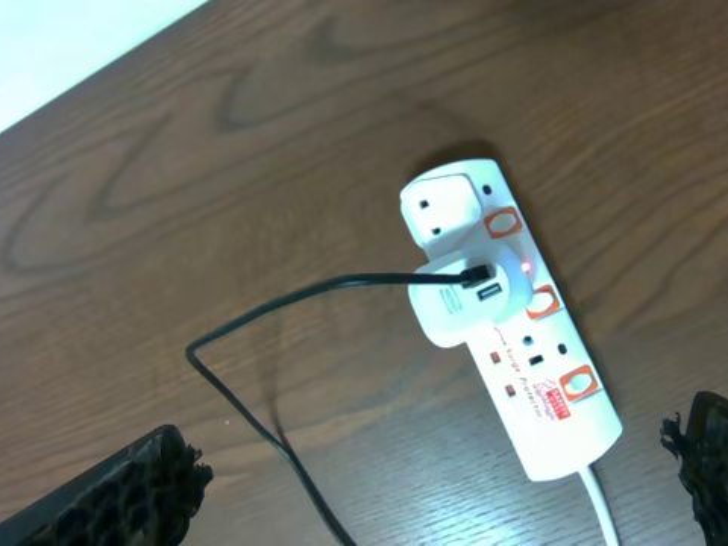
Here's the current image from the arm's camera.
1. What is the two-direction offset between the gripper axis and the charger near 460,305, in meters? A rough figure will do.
right by 0.02, down by 0.06
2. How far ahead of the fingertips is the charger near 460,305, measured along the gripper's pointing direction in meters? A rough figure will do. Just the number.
0.18
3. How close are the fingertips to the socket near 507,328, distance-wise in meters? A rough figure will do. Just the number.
0.22
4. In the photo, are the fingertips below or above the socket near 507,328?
Below
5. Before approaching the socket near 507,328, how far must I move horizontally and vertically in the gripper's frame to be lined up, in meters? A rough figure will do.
right by 0.05, down by 0.09
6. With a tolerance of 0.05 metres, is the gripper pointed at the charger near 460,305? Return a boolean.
False
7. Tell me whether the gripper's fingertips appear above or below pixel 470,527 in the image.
Above
